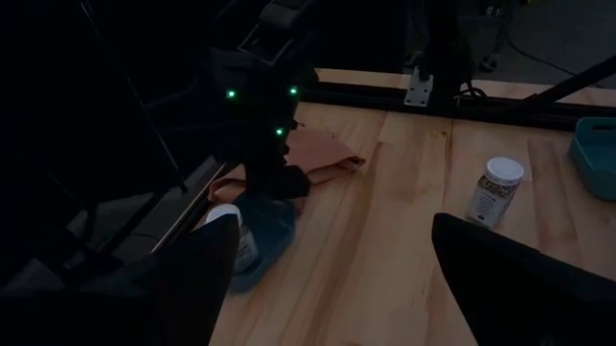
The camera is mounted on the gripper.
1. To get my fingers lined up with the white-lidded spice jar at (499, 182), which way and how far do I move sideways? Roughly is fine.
Roughly 24 cm to the right.
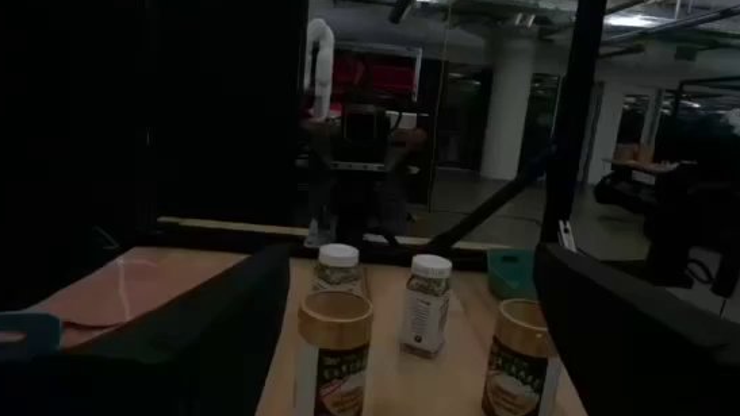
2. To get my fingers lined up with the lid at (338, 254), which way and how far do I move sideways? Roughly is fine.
Roughly 5 cm to the left.
